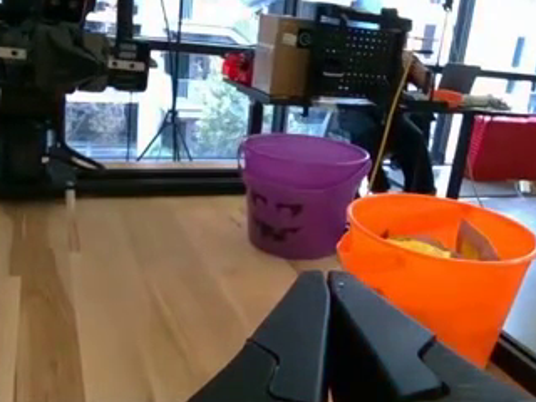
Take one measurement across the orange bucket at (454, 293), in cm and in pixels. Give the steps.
Actual size ≈ 12.5 cm
Edge pixels: (349, 223), (513, 300)
Apparent size = √((513 − 349)² + (300 − 223)²) = 181 px
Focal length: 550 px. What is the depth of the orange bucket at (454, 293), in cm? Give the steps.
Distance from the camera = focal length × actual size / apparent size = 550 × 12.5 / 181 = 38.0 cm
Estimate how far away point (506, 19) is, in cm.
457.2
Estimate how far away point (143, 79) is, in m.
0.602
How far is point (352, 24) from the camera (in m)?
2.440
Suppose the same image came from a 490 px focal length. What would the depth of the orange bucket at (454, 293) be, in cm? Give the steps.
Distance from the camera = focal length × actual size / apparent size = 490 × 12.5 / 181 = 33.8 cm
